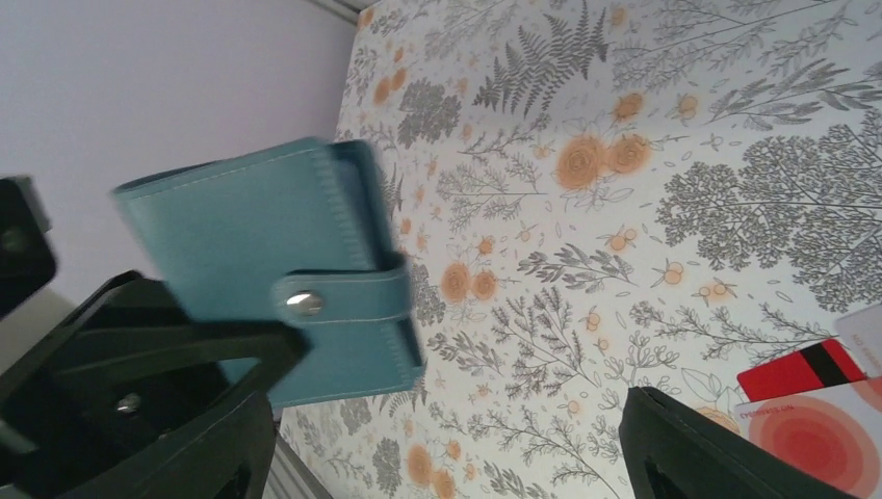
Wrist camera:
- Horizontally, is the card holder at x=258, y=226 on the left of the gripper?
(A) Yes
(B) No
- A
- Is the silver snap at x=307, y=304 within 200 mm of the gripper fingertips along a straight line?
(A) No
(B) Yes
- B
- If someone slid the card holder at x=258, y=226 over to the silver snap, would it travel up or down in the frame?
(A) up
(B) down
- B
